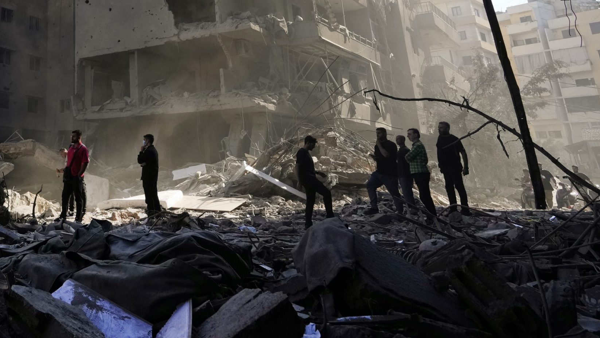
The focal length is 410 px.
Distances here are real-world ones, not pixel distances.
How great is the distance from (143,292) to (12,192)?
1023cm

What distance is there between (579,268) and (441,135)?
13.0 feet

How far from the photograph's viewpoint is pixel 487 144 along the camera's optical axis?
26.7 metres

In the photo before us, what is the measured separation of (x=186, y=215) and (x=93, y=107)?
18.5 meters

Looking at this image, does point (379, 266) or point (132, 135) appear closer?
point (379, 266)

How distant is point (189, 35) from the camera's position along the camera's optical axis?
60.4ft

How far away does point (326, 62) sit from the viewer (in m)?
22.5

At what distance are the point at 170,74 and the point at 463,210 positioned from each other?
58.3 ft

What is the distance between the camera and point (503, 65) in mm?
3625

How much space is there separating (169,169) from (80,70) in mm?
7805

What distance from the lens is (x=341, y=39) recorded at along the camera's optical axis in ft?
71.5

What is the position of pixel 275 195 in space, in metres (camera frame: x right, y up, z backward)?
(-0.68, -0.73, -11.17)

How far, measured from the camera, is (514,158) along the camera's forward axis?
1172 inches

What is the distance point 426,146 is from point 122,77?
19702 mm

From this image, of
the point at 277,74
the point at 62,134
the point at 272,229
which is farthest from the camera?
the point at 62,134

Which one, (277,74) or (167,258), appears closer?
(167,258)

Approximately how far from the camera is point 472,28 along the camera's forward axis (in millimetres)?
46881

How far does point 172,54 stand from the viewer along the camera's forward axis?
2050 centimetres

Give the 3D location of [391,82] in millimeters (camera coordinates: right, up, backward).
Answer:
(6371, 5997, -29111)

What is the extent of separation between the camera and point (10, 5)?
25.4 m

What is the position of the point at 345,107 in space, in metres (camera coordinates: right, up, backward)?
(2.38, 3.30, -22.13)

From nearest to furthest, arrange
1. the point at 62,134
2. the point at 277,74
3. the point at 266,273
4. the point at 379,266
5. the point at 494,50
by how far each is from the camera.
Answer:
1. the point at 379,266
2. the point at 266,273
3. the point at 277,74
4. the point at 62,134
5. the point at 494,50

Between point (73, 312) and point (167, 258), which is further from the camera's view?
point (167, 258)
